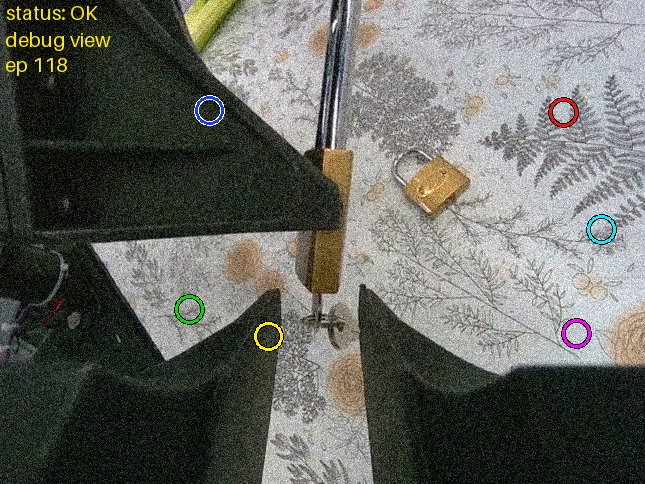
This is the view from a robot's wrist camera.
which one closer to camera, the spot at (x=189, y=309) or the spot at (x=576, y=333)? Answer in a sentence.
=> The nearer one is the spot at (x=576, y=333).
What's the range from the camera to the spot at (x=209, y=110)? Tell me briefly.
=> Approximately 10.6 cm.
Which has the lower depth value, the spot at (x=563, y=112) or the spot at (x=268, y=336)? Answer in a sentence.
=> The spot at (x=268, y=336) is closer to the camera.
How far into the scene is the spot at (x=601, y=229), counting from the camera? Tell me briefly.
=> Looks like 23.1 cm.
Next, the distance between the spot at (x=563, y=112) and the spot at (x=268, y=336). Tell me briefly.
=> Estimated: 26.0 cm.
